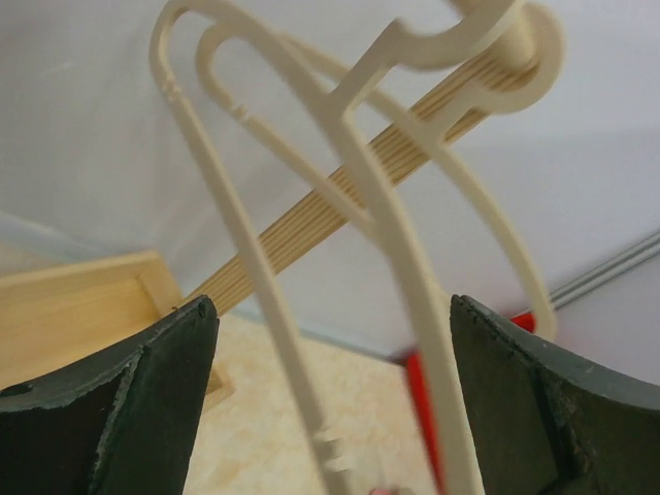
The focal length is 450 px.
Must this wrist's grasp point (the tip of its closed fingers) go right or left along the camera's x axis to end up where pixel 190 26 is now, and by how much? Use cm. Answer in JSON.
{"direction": "left", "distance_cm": 14.1}

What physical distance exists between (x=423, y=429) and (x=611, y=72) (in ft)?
2.452

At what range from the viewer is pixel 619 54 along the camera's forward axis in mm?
560

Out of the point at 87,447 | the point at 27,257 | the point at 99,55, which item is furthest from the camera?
the point at 27,257

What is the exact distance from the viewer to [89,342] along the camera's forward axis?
557 mm

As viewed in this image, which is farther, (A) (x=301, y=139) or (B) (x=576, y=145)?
(B) (x=576, y=145)

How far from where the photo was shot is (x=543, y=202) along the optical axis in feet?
2.468

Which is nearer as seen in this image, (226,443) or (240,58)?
(240,58)

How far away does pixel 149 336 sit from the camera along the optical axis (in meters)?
0.105

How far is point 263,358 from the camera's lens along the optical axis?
2.444ft

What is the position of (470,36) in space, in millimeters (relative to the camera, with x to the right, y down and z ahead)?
(67, -101, 211)

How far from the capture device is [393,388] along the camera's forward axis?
947 millimetres

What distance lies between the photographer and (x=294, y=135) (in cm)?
57.2

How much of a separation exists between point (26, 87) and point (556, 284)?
98.5 cm

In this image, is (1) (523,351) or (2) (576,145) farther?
(2) (576,145)

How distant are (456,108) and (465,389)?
0.901 ft

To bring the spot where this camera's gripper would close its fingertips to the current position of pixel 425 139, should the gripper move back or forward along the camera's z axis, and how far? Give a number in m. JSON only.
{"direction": "forward", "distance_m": 0.220}

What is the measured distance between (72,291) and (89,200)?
0.120m

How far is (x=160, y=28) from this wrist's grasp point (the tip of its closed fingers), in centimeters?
39.8

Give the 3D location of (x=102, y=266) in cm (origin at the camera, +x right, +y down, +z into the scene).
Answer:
(-29.7, 2.5, 58.1)

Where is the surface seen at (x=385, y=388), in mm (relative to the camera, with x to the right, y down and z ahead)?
(116, 294, 928)

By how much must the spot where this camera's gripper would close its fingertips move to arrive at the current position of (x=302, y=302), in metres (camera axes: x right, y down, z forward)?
(-0.051, 0.083, 0.678)

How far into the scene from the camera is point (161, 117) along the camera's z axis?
0.517 m

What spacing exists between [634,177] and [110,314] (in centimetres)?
85.6

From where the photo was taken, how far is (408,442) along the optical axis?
2.868ft

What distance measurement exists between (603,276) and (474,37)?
0.888 m

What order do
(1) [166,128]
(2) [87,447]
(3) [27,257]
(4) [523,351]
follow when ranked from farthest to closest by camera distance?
(3) [27,257] → (1) [166,128] → (4) [523,351] → (2) [87,447]
